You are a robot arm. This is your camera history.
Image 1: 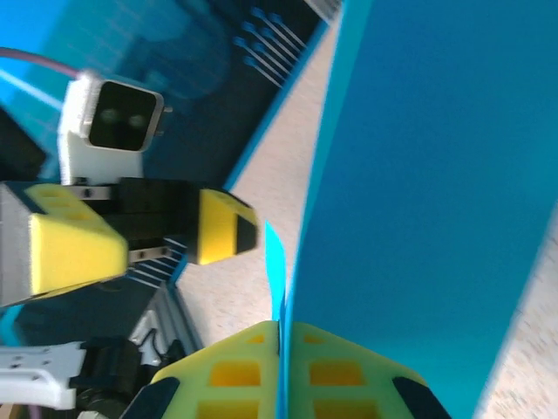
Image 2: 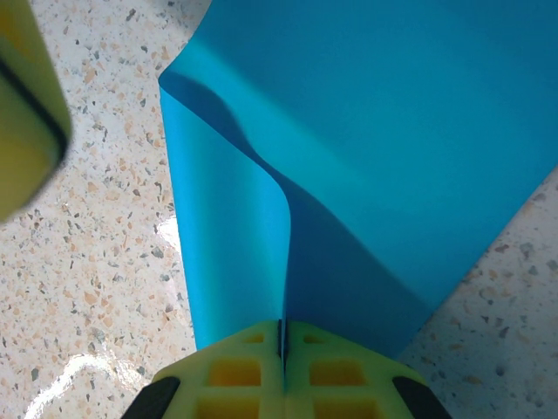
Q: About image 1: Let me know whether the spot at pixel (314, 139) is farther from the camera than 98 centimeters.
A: No.
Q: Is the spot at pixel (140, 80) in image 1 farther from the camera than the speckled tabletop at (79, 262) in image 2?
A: Yes.
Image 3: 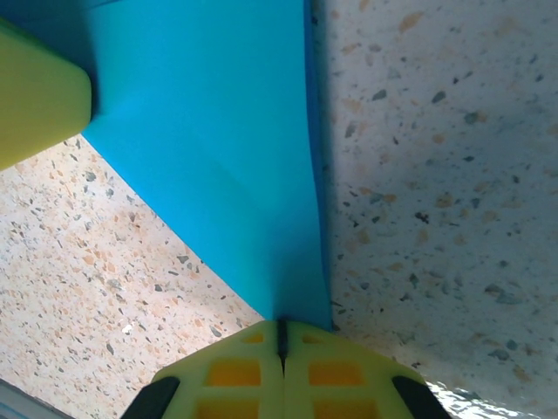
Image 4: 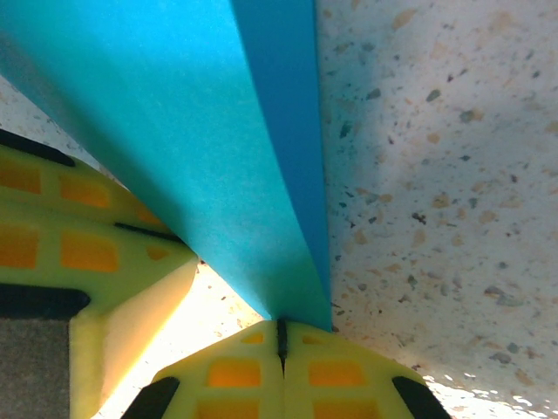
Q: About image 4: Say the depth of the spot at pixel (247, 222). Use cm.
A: 7.2 centimeters.
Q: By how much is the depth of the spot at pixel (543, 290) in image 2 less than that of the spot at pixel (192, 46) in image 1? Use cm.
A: 61.4 centimeters.
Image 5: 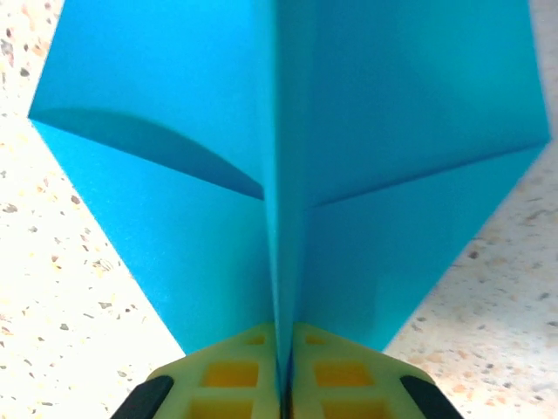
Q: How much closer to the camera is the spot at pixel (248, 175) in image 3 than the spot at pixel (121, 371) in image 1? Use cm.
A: 34.0 centimeters.
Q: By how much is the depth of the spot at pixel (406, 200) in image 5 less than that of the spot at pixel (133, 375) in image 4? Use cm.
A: 6.1 centimeters.
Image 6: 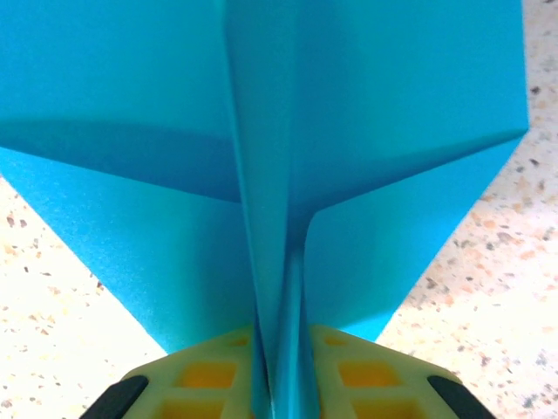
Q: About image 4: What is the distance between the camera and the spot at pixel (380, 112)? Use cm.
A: 6.2 centimeters.
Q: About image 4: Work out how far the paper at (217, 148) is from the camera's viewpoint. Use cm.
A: 6.2 centimeters.
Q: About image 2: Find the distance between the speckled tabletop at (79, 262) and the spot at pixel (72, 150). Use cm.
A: 3.9 centimeters.
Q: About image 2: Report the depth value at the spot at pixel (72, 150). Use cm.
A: 11.8 centimeters.
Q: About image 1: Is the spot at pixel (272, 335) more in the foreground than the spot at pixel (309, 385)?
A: No.
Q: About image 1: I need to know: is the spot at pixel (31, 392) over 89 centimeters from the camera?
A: No.
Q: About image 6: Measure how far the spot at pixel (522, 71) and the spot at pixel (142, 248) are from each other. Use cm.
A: 10.2 centimeters.
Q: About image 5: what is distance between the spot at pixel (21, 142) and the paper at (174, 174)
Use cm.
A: 4.5 centimeters.
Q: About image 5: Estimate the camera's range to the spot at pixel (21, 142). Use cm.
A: 8.8 centimeters.
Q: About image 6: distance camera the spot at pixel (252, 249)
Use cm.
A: 8.9 centimeters.
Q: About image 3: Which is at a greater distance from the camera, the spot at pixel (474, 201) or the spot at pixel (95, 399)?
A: The spot at pixel (95, 399).
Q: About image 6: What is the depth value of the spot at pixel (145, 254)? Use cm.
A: 9.1 centimeters.
